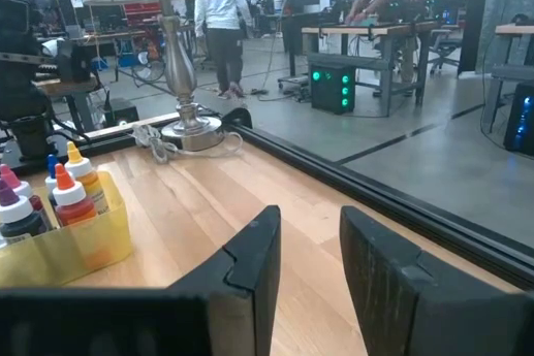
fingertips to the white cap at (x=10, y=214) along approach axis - 18 cm.
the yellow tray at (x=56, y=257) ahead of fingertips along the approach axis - 18 cm.
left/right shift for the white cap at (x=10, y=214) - Left by 26 cm.
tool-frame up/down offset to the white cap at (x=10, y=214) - Down by 9 cm.
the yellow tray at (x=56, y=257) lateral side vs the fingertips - Left.
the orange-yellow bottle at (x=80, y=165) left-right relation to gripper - Left.
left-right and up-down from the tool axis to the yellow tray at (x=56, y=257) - Left by 23 cm, down by 14 cm.
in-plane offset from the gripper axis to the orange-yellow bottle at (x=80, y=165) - Left by 22 cm, down by 6 cm.
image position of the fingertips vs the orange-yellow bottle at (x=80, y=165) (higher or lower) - Lower.
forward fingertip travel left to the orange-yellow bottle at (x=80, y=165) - 24 cm.
